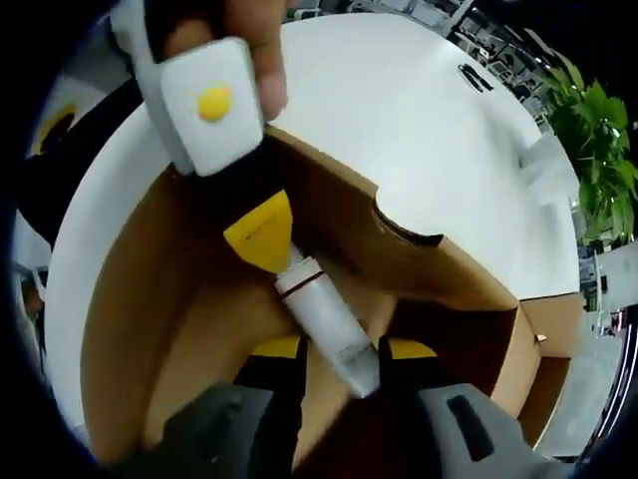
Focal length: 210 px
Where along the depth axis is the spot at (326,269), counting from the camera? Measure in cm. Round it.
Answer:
Roughly 14 centimetres.
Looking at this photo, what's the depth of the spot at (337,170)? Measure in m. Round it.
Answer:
Roughly 0.07 metres.
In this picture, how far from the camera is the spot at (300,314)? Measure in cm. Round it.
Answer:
Its depth is about 11 centimetres.
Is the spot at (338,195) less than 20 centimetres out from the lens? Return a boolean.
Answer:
True
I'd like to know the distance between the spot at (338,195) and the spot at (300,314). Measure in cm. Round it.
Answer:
My estimate is 7 centimetres.
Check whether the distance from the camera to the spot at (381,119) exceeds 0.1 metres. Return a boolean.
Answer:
True
